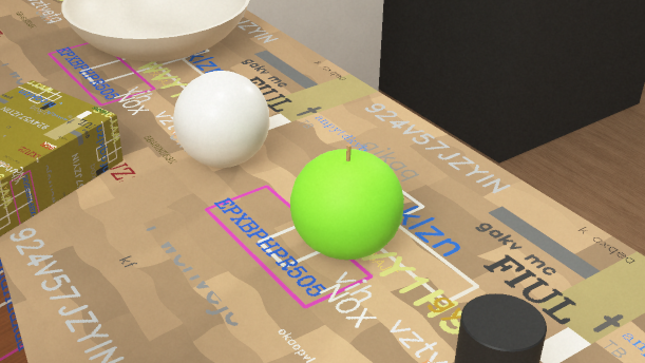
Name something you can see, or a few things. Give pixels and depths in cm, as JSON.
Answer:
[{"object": "ball", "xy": [221, 119], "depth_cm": 56.0}, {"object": "bowl", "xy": [156, 11], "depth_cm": 80.9}]

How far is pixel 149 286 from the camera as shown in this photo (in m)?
0.498

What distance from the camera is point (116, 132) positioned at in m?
0.593

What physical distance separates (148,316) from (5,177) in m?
0.133

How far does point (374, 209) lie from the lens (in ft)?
1.593

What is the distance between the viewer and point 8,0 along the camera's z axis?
852 mm

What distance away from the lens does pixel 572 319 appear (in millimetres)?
482

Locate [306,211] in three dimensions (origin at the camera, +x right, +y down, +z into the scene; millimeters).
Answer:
(-9, 17, 492)

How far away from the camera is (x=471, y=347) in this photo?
0.372 meters

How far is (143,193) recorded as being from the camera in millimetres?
576

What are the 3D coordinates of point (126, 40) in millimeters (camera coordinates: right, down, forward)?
(-157, -113, 683)

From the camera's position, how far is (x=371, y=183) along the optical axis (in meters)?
0.488
